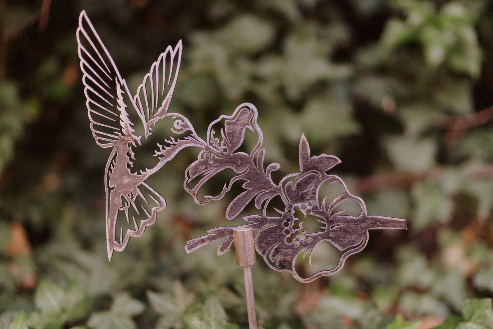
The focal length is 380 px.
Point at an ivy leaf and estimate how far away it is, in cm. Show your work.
Location: (411, 153)
Opposite edges: (387, 149), (434, 157)
Apparent size = √((434 − 387)² + (157 − 149)²) = 48 px
Physical size ≈ 7.1 cm
Depth = focal length × physical size ÷ apparent size = 380 × 7.1 ÷ 48 = 56.2 cm
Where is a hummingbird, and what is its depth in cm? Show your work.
Location: (124, 131)
Opposite edges: (84, 11), (139, 235)
Apparent size = √((139 − 84)² + (235 − 11)²) = 231 px
Physical size ≈ 19.5 cm
Depth = focal length × physical size ÷ apparent size = 380 × 19.5 ÷ 231 = 32.1 cm
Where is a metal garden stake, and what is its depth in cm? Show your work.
Location: (212, 161)
Opposite edges: (86, 95), (355, 253)
Apparent size = √((355 − 86)² + (253 − 95)²) = 312 px
Physical size ≈ 25.4 cm
Depth = focal length × physical size ÷ apparent size = 380 × 25.4 ÷ 312 = 30.9 cm
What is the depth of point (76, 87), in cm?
62.7
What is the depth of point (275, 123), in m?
0.54
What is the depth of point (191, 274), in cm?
47.6
